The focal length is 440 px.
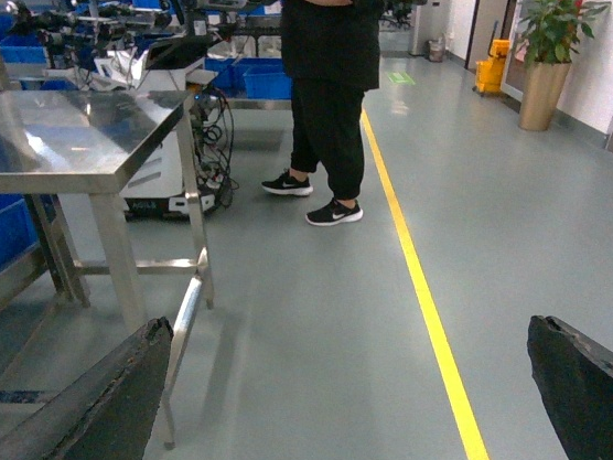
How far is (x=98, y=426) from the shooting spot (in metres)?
0.070

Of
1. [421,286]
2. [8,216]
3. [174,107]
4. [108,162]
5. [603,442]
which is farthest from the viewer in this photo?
[421,286]

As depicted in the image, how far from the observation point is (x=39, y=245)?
1.540 metres

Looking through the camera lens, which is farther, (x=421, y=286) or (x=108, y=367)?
(x=421, y=286)

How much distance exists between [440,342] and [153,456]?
0.941 meters

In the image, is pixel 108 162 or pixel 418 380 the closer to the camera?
pixel 108 162

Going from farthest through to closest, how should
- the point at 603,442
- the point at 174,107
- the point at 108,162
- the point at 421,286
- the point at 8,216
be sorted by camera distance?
1. the point at 421,286
2. the point at 8,216
3. the point at 174,107
4. the point at 108,162
5. the point at 603,442

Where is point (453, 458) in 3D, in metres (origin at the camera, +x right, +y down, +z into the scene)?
(0.374, 0.582, 1.111)

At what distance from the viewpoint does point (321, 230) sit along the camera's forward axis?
2.178 metres

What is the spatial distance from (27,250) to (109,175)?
0.998 metres

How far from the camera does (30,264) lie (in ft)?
4.866

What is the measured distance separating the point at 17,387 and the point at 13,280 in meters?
0.330

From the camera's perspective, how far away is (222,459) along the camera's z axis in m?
1.113

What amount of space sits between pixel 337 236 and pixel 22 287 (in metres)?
1.288

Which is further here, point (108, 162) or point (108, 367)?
point (108, 162)

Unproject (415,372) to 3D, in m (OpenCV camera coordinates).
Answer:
(0.339, 0.445, 1.372)

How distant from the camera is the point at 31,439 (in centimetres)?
6.4

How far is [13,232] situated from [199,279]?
63.8 centimetres

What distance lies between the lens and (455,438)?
1.163 metres

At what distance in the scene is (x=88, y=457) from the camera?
0.222 feet

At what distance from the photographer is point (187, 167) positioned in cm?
133.2

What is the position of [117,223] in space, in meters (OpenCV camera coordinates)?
(-0.339, -0.012, 0.791)
